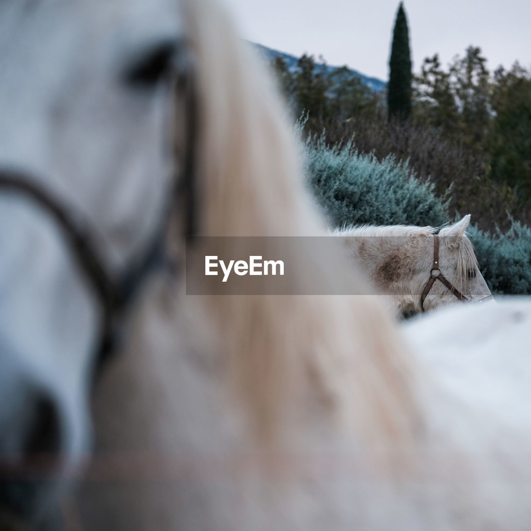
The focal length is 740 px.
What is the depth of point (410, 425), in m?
2.077
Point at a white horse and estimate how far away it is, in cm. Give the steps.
Location: (417, 265)
Edge pixels: (332, 233), (485, 282)
Apparent size = √((485 - 332)² + (282 - 233)²) = 161 px
Real size ≈ 91.9 cm
Depth = focal length × real size / apparent size = 740 × 91.9 / 161 = 422.4 cm
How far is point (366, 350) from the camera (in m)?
2.062
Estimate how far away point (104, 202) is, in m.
1.907
